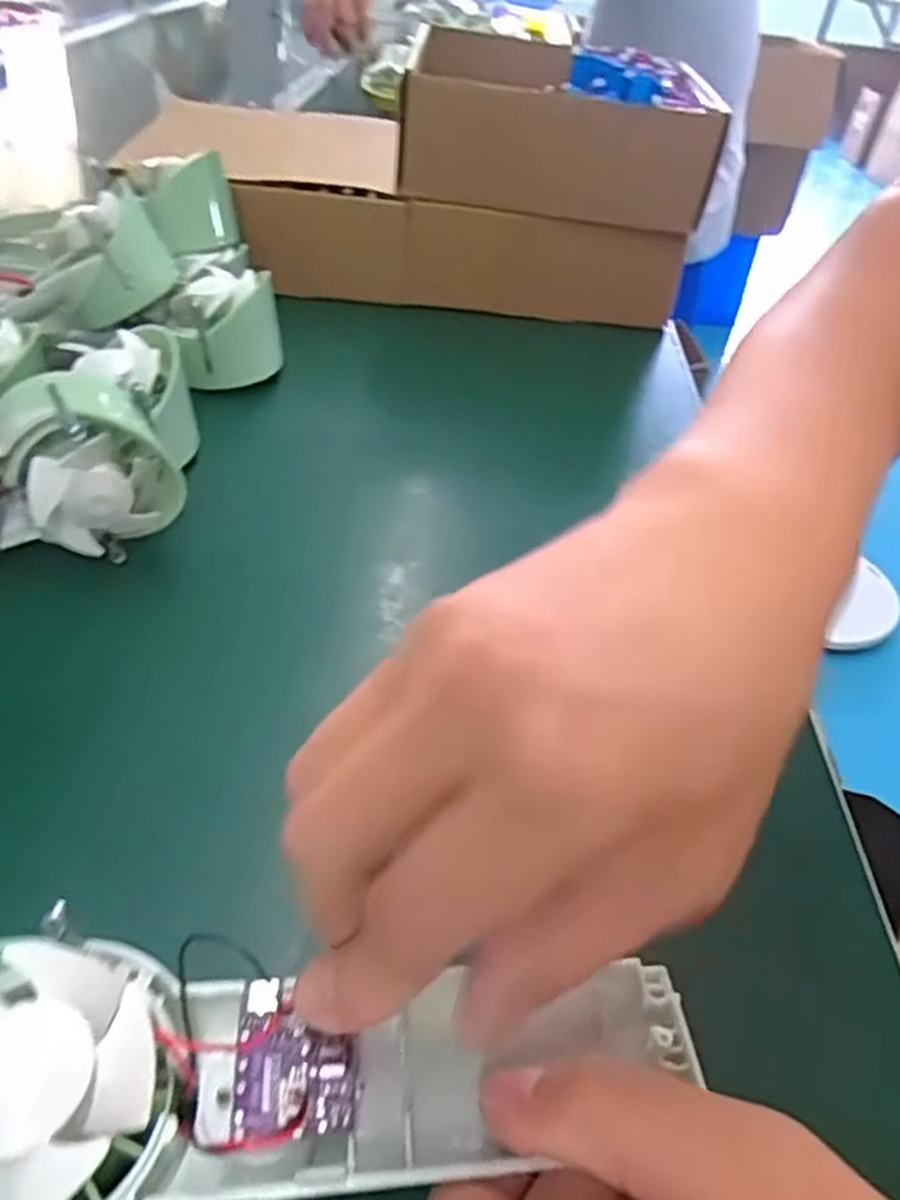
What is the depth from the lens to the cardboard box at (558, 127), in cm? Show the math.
Edge pixels: (401, 104), (721, 150)
True size across the line of sight ≈ 23.8 cm
Size in pixels = √((721 − 401)² + (150 − 104)²) = 323 px
Focal length ≈ 800 px
Depth = focal length × true size / size in pixels = 800 × 23.8 / 323 = 58.9 cm
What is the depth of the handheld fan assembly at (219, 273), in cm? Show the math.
Edge pixels: (191, 157), (227, 392)
True size across the line of sight ≈ 14.0 cm
Size in pixels = √((227 − 191)² + (392 − 157)²) = 238 px
Depth = focal length × true size / size in pixels = 800 × 14.0 / 238 = 47.1 cm
